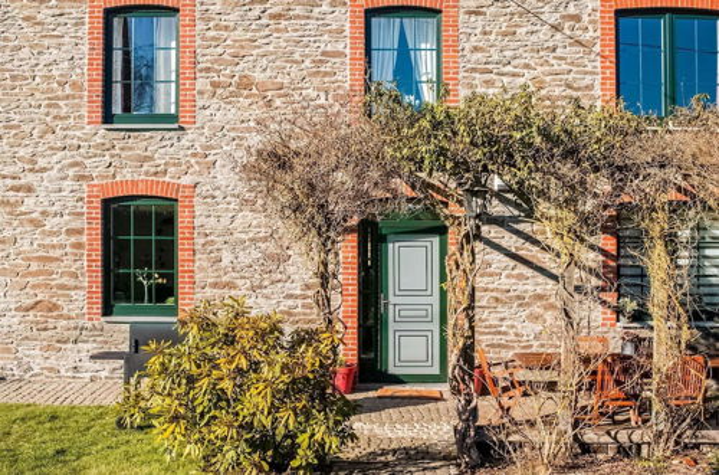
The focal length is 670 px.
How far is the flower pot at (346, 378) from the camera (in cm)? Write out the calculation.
Edges: (345, 364), (345, 393)
True size ≈ 38.9 cm
Apparent size = 393 - 364 = 29 px
Depth = focal length * true size / apparent size = 670 * 38.9 / 29 = 898.7 cm
